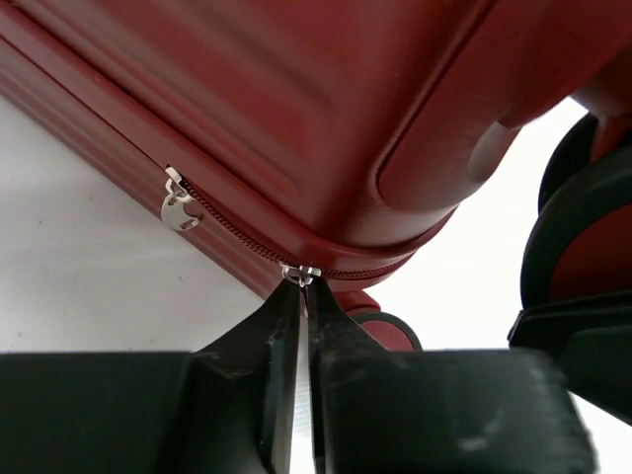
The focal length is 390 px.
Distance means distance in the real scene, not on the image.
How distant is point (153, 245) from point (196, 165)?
0.14 m

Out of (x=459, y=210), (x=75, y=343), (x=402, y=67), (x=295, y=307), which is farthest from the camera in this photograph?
(x=459, y=210)

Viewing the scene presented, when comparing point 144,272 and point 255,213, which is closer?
point 255,213

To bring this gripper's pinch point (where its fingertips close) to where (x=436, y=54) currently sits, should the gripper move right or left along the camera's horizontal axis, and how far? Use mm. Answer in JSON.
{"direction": "right", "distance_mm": 26}

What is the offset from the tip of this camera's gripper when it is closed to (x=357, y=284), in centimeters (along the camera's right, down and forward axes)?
(2.2, 0.1, 0.6)

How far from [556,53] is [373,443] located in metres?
0.07

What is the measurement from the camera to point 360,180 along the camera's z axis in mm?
95

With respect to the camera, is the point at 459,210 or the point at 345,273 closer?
the point at 345,273

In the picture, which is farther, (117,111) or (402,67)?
(117,111)

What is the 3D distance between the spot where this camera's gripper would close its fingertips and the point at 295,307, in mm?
32

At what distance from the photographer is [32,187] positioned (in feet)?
0.80

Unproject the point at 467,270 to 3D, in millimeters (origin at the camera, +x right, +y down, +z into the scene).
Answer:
(115, 21, 299)

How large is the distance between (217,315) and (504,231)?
9.39 inches

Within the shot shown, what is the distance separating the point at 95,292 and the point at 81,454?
0.23 metres

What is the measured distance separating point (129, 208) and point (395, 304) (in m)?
0.19

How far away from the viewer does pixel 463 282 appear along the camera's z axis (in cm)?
29.3

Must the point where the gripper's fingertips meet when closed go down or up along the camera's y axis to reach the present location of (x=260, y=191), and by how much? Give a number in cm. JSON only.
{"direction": "up", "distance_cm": 3.3}

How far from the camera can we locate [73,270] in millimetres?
232

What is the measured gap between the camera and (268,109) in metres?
0.10

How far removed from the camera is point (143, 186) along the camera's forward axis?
20.6 centimetres

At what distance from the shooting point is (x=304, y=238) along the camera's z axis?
0.12 metres

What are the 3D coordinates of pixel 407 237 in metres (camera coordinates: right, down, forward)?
(0.029, -0.002, 0.127)

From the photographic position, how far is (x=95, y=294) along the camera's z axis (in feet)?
0.75

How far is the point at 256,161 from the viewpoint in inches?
4.52

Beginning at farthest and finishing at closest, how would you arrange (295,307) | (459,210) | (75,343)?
(459,210) > (75,343) > (295,307)

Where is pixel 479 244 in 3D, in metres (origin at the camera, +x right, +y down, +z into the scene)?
(0.129, 0.001, 0.310)

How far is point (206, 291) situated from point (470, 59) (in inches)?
8.42
